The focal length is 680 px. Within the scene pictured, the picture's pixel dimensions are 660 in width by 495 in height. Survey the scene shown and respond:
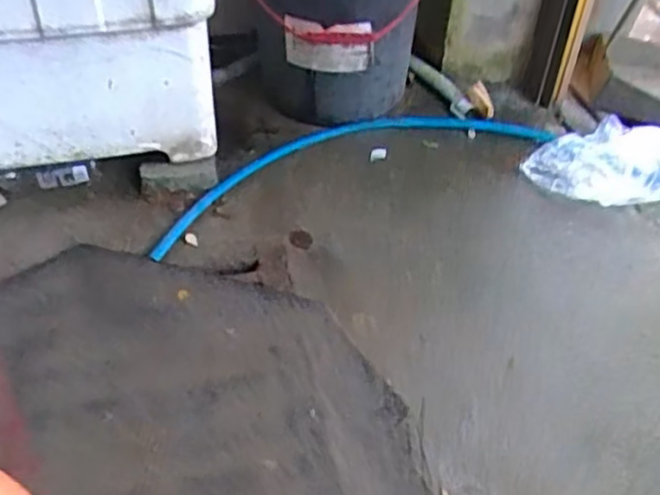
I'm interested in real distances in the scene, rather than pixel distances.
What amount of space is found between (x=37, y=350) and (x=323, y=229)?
0.44 meters

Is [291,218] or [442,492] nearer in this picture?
[442,492]

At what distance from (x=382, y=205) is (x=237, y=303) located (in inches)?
11.44

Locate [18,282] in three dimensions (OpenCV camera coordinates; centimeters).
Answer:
(-45.1, 5.1, 100.1)

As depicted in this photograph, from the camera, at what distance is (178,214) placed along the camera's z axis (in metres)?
1.12

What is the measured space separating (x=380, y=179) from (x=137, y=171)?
0.40 m

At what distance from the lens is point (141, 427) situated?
831 millimetres

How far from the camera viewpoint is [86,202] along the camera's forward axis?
112.3cm

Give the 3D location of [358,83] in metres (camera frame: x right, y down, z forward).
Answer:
(0.048, -0.277, 1.153)

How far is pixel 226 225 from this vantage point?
1.09 metres

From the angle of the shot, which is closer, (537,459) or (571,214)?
(537,459)

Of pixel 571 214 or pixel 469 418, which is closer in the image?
pixel 469 418

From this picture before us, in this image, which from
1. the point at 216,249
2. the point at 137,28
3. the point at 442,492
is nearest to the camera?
the point at 442,492

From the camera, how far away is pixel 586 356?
0.89m

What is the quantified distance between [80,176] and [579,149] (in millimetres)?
835

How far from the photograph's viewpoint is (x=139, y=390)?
876 mm

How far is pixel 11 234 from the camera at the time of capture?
1.08 m

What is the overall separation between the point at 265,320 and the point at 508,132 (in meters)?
0.60

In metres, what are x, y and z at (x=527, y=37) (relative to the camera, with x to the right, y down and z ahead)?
(0.356, -0.379, 1.224)

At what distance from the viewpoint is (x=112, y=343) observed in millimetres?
928

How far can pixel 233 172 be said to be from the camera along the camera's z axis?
1168 millimetres

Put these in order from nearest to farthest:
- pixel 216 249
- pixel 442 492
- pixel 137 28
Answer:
1. pixel 442 492
2. pixel 137 28
3. pixel 216 249

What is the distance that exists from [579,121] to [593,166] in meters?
0.22
